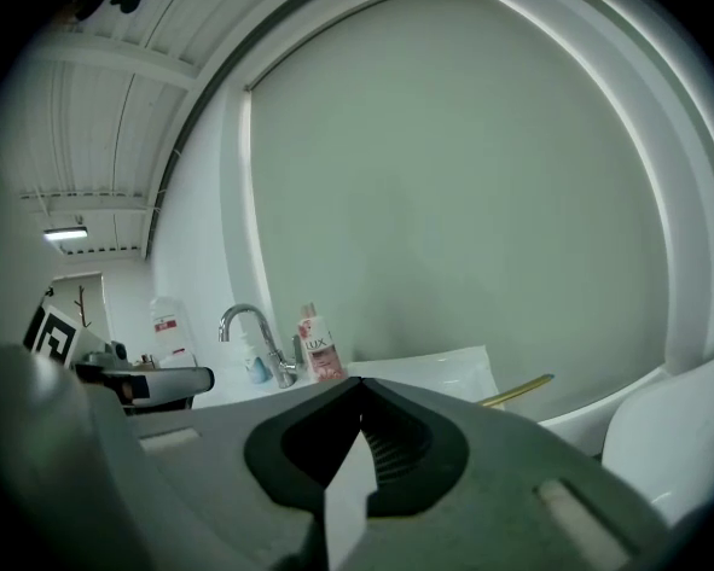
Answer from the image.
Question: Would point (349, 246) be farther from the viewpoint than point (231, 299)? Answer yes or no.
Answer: no

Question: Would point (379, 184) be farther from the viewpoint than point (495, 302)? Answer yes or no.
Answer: yes

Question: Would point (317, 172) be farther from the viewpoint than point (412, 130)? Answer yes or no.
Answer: yes

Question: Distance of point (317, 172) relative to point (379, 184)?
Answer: Somewhere around 253 mm.

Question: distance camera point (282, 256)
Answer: Somewhere near 697 mm.

